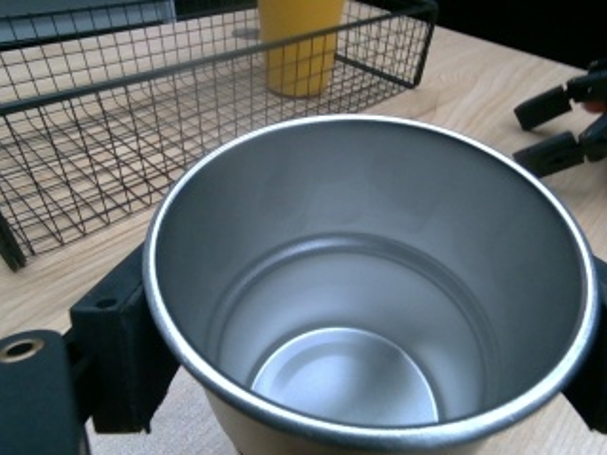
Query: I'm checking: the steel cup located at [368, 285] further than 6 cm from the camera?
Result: Yes
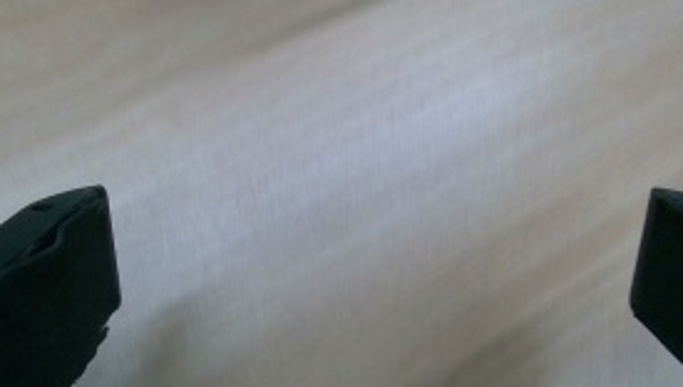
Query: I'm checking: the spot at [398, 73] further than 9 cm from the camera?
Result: Yes
